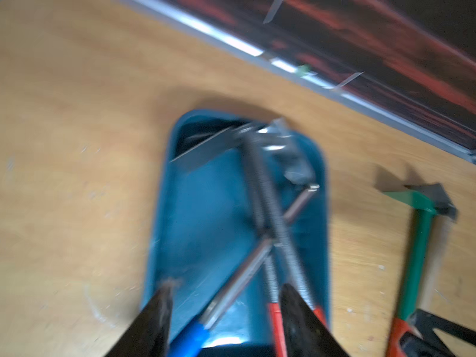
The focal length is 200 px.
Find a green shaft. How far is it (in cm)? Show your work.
Position in the image: (412, 277)
Endpoints: (403, 320), (425, 210)
Apparent size = √((425 - 403)² + (320 - 210)²) = 112 px
True size ≈ 22.0 cm
Distance = focal length × true size / apparent size = 200 × 22.0 / 112 = 39.3 cm
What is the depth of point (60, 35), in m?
0.311
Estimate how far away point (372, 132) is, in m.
0.474
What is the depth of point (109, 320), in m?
0.265
